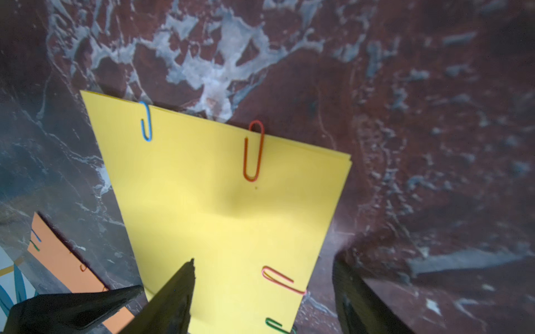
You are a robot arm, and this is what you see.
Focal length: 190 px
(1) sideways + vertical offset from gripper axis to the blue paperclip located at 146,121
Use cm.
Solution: left 6.6 cm, up 6.1 cm
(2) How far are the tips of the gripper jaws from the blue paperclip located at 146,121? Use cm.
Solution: 9.9 cm
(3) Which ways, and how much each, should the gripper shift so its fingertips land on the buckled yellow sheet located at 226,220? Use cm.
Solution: left 2.2 cm, up 1.1 cm, forward 2.3 cm
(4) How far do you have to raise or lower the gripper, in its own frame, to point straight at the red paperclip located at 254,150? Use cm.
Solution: up 5.4 cm
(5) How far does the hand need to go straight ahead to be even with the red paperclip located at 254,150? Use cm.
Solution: 1.8 cm
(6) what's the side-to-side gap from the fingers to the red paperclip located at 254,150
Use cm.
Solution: left 0.5 cm
